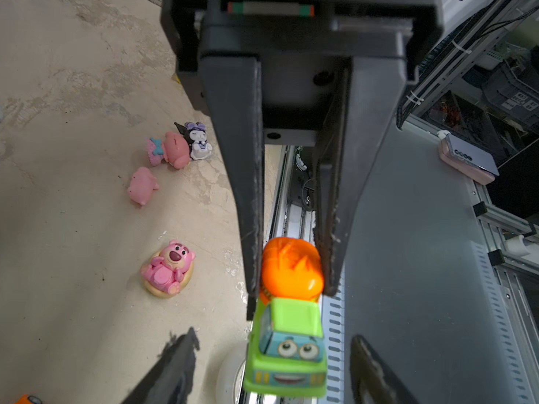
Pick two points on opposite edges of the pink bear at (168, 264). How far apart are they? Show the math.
Real size ≈ 4.4 cm
Edges: (158, 255), (186, 282)
Apparent size = √((186 − 158)² + (282 − 255)²) = 39 px
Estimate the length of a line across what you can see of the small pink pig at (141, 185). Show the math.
Real size ≈ 3.9 cm
Edges: (131, 198), (151, 174)
Apparent size = √((151 − 131)² + (198 − 174)²) = 31 px
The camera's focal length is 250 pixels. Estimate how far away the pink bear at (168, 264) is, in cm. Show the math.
Depth = focal length × real size / apparent size = 250 × 4.4 / 39 = 28.2 cm
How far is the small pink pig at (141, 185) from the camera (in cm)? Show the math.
Depth = focal length × real size / apparent size = 250 × 3.9 / 31 = 31.5 cm
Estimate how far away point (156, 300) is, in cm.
29.7
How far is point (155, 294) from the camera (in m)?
0.29
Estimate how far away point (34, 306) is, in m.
0.26
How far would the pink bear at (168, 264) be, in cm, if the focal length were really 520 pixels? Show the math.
Depth = focal length × real size / apparent size = 520 × 4.4 / 39 = 58.7 cm
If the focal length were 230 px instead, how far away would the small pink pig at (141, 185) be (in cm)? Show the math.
Depth = focal length × real size / apparent size = 230 × 3.9 / 31 = 28.9 cm
